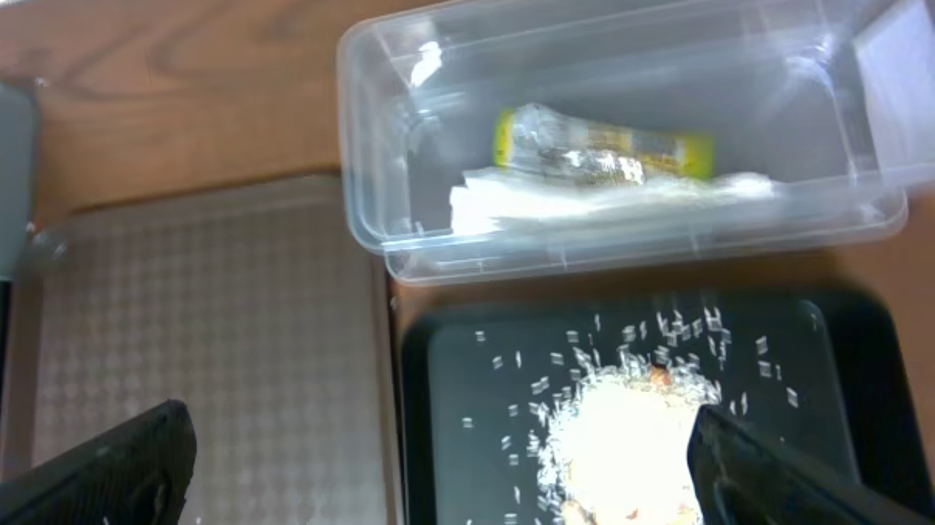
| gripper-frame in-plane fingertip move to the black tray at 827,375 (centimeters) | right by 23.5; down by 11.4 |
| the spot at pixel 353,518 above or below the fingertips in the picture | below |
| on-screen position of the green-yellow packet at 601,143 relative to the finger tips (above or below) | above |
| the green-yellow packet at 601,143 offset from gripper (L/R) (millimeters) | right by 103 |
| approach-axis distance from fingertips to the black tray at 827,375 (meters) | 0.174 |
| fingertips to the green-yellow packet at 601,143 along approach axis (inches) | 9.8 |
